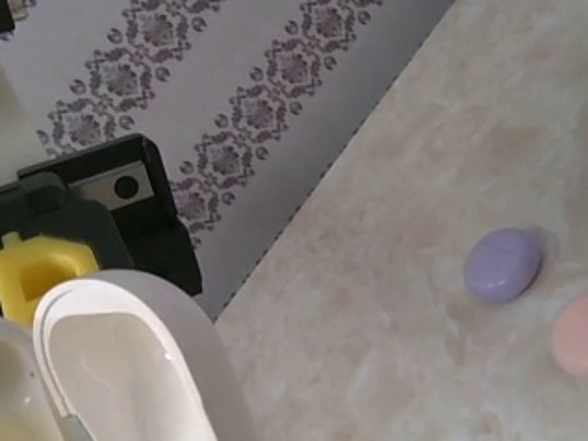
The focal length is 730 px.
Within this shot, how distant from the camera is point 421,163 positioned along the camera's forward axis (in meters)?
0.615

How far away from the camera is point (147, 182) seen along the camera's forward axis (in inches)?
7.23

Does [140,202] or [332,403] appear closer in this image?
[140,202]

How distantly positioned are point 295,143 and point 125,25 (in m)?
0.213

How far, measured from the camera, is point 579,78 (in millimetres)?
524

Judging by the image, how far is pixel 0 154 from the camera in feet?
0.573

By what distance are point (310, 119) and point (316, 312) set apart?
0.266 meters

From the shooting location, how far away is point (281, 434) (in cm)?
54.2

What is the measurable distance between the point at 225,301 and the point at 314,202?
171mm

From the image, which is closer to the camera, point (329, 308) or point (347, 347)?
point (347, 347)

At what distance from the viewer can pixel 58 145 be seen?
0.707m

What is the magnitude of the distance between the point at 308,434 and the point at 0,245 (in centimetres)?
40.9

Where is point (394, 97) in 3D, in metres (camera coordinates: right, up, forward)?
(0.098, 0.120, 0.723)

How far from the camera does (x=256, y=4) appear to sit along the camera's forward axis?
0.745m

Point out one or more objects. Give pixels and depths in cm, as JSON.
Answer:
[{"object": "white charging case", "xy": [132, 428], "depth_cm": 9.5}]

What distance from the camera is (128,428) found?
3.76 inches

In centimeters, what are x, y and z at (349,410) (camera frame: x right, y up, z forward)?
(3.9, -13.2, 50.1)

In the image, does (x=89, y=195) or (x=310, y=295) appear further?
(x=310, y=295)
